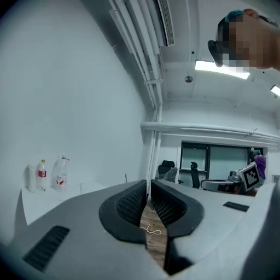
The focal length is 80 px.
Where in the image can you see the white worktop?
(35, 201)

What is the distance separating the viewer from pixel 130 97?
1.648 m

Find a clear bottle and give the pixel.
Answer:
(60,173)

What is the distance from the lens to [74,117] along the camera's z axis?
0.705m

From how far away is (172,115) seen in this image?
7.510 ft

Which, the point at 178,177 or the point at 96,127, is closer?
the point at 96,127

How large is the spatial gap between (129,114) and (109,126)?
2.061 feet

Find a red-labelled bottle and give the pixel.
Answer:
(42, 175)

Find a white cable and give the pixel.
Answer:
[151,232]

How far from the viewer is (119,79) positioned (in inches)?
49.12

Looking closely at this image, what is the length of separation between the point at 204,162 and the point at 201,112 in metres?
1.556

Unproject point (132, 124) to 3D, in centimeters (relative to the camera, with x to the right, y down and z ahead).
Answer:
(-17.8, -33.3, 181.1)

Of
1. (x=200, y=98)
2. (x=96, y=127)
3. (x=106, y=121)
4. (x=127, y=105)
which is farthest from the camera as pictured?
(x=200, y=98)

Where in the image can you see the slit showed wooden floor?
(156,245)

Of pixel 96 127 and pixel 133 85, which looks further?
pixel 133 85

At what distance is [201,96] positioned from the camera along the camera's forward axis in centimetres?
208.2

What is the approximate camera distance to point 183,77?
1712 millimetres

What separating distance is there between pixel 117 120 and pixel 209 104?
9.189 ft

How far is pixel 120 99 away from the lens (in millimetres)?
1354

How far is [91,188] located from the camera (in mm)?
756

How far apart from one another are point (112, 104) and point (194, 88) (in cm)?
232.1

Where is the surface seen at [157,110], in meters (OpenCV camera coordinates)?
(0.516, -0.916, 2.395)
